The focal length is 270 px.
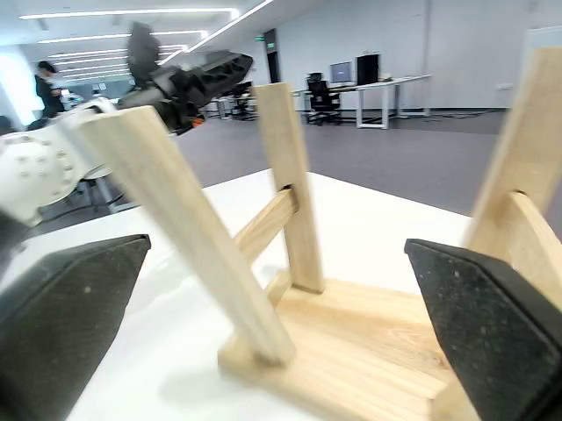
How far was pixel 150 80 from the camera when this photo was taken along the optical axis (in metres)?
0.265

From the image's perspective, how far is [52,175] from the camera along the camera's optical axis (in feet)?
0.730

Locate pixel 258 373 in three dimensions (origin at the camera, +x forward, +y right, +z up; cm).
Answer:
(21.7, -1.7, -12.1)

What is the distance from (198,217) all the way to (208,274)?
43mm

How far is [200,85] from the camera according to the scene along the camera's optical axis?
0.283 m

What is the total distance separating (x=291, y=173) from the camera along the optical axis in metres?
0.229

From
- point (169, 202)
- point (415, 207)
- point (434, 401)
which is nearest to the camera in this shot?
point (169, 202)

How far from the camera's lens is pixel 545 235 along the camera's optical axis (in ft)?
0.413

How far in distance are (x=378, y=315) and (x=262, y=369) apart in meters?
0.118

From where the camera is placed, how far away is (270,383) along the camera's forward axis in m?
0.212

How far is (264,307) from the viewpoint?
18.9 centimetres

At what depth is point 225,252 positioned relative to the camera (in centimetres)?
15.9

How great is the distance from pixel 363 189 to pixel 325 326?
15.73 inches

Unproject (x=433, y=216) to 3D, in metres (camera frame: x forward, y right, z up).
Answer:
(0.438, 0.251, 0.015)

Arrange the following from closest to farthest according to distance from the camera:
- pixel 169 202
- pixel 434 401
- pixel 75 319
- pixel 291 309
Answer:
1. pixel 75 319
2. pixel 169 202
3. pixel 434 401
4. pixel 291 309

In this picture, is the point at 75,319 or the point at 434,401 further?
the point at 434,401

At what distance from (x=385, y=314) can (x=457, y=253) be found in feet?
0.673

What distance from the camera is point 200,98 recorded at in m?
0.287

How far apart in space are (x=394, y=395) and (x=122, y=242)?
0.206 m

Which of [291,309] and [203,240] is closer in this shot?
[203,240]

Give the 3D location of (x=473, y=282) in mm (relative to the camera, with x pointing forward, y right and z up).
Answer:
(65, 47, -14)

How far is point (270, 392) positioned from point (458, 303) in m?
0.193
